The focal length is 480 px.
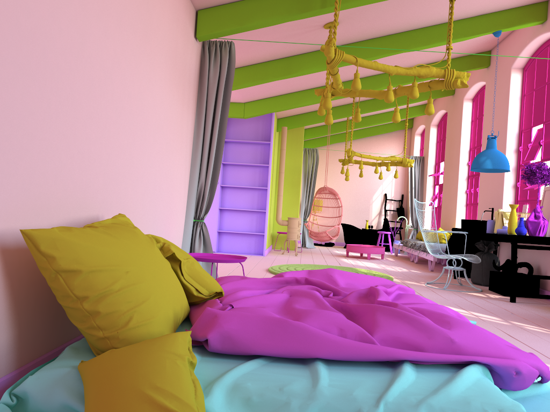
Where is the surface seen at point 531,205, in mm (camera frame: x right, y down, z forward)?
(3911, -96, 7263)

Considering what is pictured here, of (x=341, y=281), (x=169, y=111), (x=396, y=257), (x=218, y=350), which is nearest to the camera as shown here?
(x=218, y=350)

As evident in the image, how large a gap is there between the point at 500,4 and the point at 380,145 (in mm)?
8559

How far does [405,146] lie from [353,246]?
248 cm

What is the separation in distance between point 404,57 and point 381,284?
566cm

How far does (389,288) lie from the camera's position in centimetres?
296

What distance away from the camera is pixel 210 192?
17.3 ft

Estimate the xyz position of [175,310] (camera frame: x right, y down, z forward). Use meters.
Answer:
(-0.48, 0.48, 2.29)

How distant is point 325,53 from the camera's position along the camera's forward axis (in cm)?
452

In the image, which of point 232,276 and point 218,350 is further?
point 232,276

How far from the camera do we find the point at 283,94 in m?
8.94

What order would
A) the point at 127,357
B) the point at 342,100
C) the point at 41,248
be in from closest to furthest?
the point at 127,357 < the point at 41,248 < the point at 342,100

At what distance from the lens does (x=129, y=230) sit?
2.44 m

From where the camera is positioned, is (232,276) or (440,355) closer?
(440,355)

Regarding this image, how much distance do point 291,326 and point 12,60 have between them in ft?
5.36

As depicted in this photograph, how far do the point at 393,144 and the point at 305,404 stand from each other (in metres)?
14.0

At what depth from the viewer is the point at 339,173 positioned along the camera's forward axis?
15073 millimetres

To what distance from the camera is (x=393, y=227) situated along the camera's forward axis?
14.4m

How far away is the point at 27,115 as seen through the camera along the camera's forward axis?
6.87ft

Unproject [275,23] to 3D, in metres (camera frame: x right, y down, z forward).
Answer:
(0.00, -1.97, 4.99)

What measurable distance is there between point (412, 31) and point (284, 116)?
440 cm

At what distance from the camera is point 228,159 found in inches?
394

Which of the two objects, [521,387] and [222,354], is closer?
[222,354]
